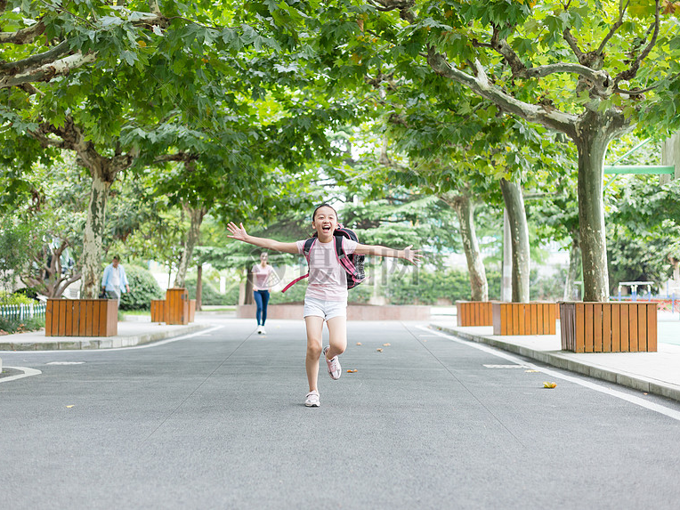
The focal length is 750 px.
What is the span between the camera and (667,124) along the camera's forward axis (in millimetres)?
9545

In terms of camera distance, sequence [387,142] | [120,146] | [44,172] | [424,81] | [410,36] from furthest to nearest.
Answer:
[44,172] → [387,142] → [120,146] → [424,81] → [410,36]

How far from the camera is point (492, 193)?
793 inches

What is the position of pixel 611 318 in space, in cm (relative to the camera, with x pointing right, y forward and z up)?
(434, 1210, -101)

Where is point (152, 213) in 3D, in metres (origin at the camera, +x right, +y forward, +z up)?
(-6.83, 27.45, 1.52)

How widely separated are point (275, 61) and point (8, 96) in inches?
198

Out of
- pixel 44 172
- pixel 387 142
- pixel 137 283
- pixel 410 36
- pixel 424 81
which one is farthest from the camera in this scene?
pixel 137 283

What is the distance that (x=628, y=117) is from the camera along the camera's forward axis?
1139 cm

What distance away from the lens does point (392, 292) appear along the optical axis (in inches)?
1683

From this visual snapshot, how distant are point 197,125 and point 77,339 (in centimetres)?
527

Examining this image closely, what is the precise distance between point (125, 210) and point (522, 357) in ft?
60.9

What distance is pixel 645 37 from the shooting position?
11.8 meters

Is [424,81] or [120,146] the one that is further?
[120,146]

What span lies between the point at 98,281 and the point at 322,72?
6977mm

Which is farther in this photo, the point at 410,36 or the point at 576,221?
the point at 576,221

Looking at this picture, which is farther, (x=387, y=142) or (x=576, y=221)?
(x=576, y=221)

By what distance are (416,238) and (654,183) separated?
33.7 ft

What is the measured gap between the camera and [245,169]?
49.9 feet

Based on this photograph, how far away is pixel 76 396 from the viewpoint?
768 centimetres

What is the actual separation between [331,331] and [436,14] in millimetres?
5192

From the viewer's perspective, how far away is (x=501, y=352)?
45.9 feet

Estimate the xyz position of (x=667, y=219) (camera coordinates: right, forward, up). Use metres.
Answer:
(12.47, 28.78, 1.35)

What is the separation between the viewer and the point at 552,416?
261 inches
